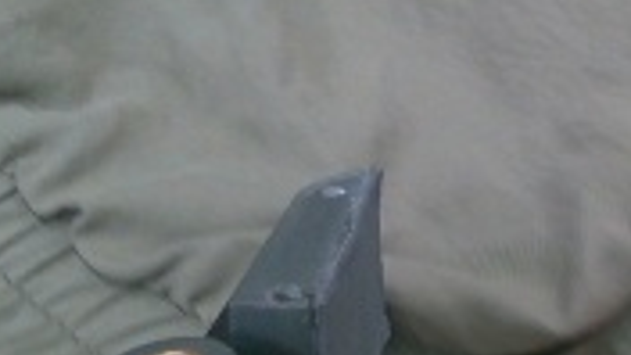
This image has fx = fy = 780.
Tell me: the point at (238, 8) or the point at (73, 349), which is nearer the camera? The point at (73, 349)
Tell me the distance from the viewpoint to the point at (234, 112). Roughly is fine. Spell it out. Eighteen centimetres
Is the distance from the camera to the point at (471, 324) greater than the distance to the point at (73, 23)? True or false? False
Tell me the distance from the viewpoint to the point at (73, 199). Roughly is fine. Spell it out. Eighteen centimetres
